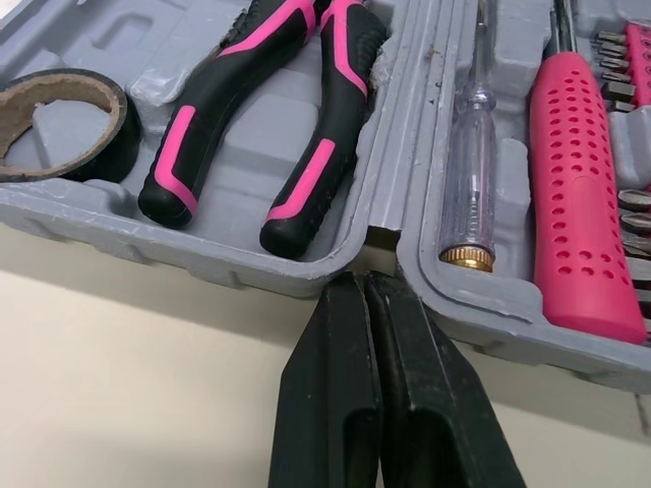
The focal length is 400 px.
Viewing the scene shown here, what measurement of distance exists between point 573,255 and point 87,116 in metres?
0.14

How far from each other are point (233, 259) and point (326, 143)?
0.130ft

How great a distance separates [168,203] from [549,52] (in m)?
0.14

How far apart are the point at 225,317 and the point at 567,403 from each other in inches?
3.38

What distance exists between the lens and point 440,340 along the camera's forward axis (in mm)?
73

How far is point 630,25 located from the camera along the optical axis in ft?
0.48

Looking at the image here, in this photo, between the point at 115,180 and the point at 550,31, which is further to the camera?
the point at 550,31

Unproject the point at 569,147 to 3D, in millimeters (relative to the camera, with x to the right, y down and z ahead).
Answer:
(68, -28, 113)

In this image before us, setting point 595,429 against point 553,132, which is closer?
point 595,429

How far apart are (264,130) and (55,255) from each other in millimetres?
67

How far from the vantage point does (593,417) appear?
94mm

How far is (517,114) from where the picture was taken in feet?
0.44

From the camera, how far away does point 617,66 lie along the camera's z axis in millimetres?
141

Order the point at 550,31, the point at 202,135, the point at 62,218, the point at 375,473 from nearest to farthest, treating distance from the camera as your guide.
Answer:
the point at 375,473 < the point at 62,218 < the point at 202,135 < the point at 550,31

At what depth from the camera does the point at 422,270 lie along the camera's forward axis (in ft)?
0.28

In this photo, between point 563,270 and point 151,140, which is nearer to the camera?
point 563,270

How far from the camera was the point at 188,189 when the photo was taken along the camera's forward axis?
10.0 centimetres

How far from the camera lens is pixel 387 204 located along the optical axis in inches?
3.74

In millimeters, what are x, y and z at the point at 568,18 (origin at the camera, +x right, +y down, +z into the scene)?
(89, -85, 148)

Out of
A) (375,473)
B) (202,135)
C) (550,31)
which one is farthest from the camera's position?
(550,31)

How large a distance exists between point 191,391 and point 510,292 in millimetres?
75

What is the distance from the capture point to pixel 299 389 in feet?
0.20

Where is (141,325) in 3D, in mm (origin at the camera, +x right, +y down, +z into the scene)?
(-46, 20, 99)
